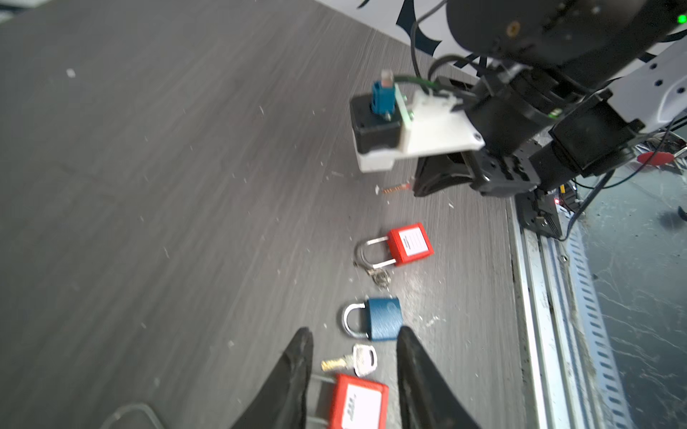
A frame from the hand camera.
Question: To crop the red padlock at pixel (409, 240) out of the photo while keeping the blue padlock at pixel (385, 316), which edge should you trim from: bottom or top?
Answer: top

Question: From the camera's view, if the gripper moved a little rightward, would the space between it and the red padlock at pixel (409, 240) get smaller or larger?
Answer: smaller

